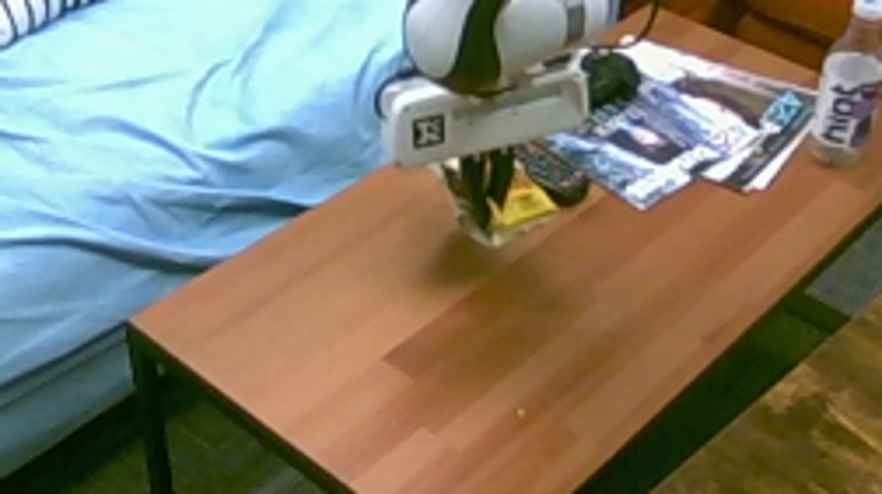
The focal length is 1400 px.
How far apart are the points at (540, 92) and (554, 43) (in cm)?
17.5
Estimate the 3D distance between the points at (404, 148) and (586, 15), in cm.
22.7
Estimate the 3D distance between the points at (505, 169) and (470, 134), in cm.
6.3
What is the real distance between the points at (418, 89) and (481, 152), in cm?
9.5
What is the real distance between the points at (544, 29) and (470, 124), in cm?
19.3
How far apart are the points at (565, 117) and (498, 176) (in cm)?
8.4
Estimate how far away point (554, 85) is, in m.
1.293
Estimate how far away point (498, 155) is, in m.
1.315
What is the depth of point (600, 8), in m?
1.138
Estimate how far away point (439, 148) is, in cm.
128.0
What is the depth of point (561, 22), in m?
1.115
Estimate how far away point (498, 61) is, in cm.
108.2
